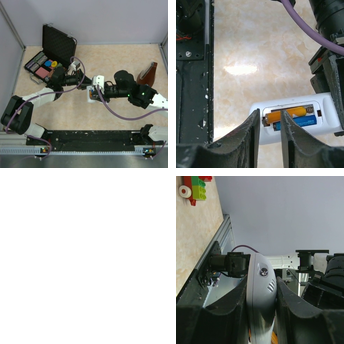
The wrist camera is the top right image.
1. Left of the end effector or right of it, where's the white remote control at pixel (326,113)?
right
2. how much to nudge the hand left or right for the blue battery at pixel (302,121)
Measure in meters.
right by 0.032 m
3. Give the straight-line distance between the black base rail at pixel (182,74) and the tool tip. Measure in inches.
approximately 13.5 in
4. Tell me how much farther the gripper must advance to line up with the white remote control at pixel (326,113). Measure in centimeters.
approximately 1.4 cm
